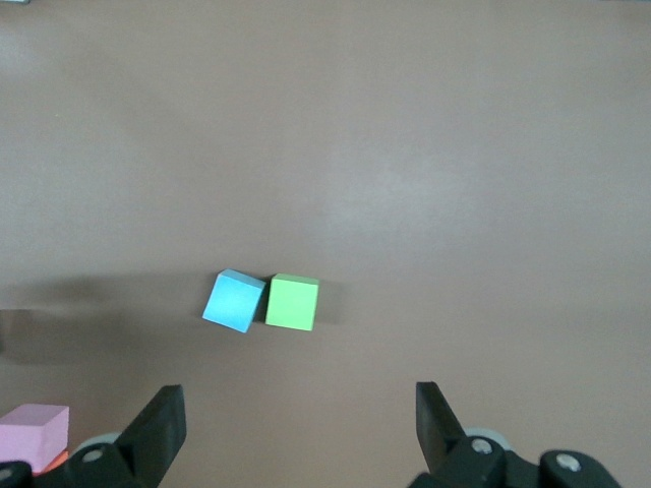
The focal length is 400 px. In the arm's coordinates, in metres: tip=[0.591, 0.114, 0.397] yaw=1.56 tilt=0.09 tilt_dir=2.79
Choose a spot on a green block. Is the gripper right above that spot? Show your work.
Green block: at (295, 294)
Going straight down, the gripper lands at: (309, 280)
Offset right in the picture ≈ -0.018 m
Offset up in the picture ≈ -0.014 m
Picture right, in the arm's axes = (cos(yaw), sin(yaw)) = (cos(1.56), sin(1.56)) = (0.011, 1.000)
Picture up, in the arm's axes = (-sin(yaw), cos(yaw)) = (-1.000, 0.011)
Move = offset right × picture right + offset up × picture up = -0.018 × (0.011, 1.000) + (-0.014) × (-1.000, 0.011) = (0.014, -0.018) m
New position = tip + move = (0.591, 0.114) + (0.014, -0.018) = (0.605, 0.096) m
Length of the move = √(0.014² + (-0.018)²) = 0.023 m
Lined up (within 0.02 m)? 0.023 ≥ 0.02, so no
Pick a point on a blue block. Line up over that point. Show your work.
Blue block: at (234, 300)
Going straight down, the gripper lands at: (309, 280)
Offset right in the picture ≈ -0.096 m
Offset up in the picture ≈ -0.021 m
Picture right, in the arm's axes = (cos(yaw), sin(yaw)) = (cos(1.56), sin(1.56)) = (0.011, 1.000)
Picture up, in the arm's axes = (-sin(yaw), cos(yaw)) = (-1.000, 0.011)
Move = offset right × picture right + offset up × picture up = -0.096 × (0.011, 1.000) + (-0.021) × (-1.000, 0.011) = (0.020, -0.096) m
New position = tip + move = (0.591, 0.114) + (0.020, -0.096) = (0.611, 0.018) m
Length of the move = √(0.020² + (-0.096)²) = 0.098 m
Lined up to begin with (within 0.02 m)? 0.098 ≥ 0.02, so no
